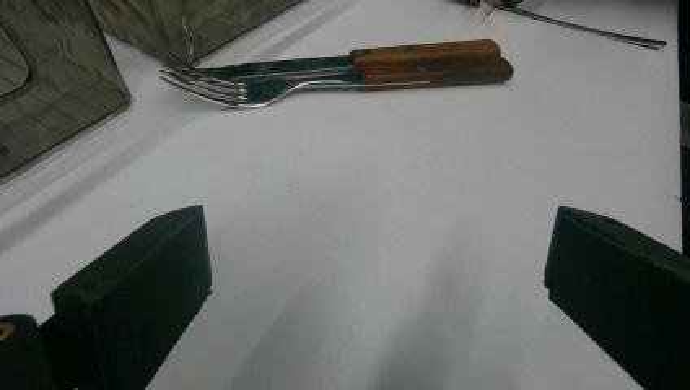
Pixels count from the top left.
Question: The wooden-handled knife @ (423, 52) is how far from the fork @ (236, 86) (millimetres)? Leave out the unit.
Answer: 115

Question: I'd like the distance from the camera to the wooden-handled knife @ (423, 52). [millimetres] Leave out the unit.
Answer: 218

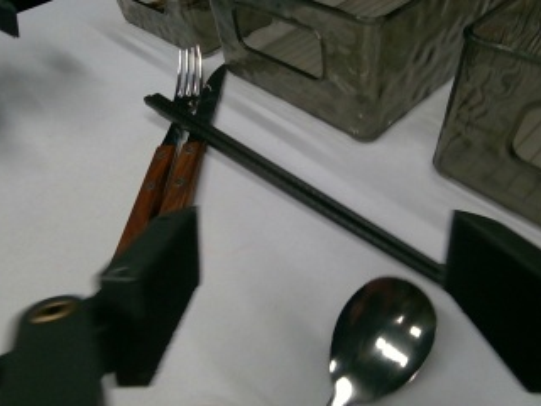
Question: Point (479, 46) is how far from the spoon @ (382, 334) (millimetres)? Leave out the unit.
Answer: 120

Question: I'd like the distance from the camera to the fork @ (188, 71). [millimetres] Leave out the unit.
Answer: 296

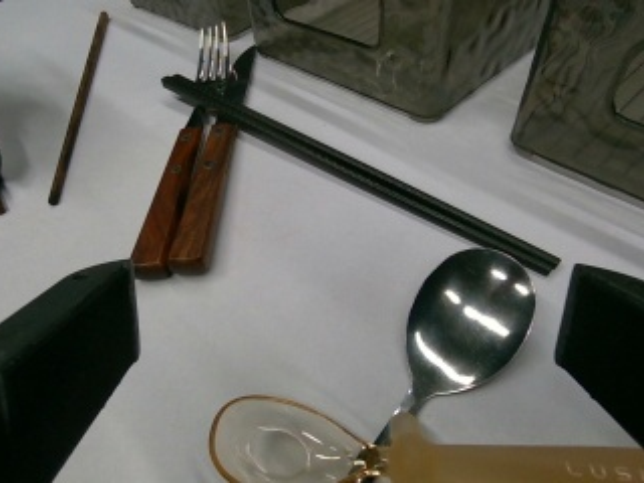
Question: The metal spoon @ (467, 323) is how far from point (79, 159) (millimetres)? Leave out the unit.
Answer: 222

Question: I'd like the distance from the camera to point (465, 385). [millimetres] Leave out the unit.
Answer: 137

